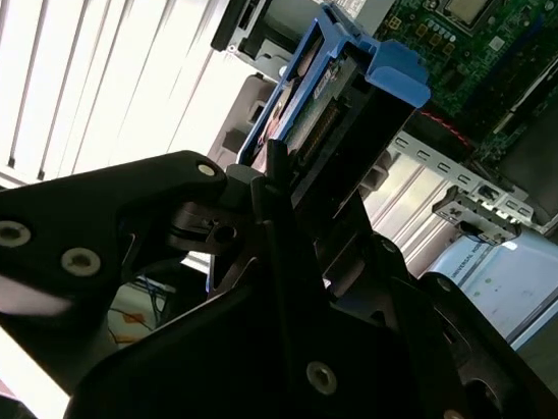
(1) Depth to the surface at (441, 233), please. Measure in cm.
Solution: 57.3 cm
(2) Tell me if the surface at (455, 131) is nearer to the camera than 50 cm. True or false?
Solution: True
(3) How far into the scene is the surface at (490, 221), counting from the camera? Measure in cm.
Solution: 40.4 cm
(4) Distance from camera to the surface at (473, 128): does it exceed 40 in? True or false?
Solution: False
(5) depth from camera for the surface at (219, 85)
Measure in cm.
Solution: 47.6 cm
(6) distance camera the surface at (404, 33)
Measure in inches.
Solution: 16.5 in
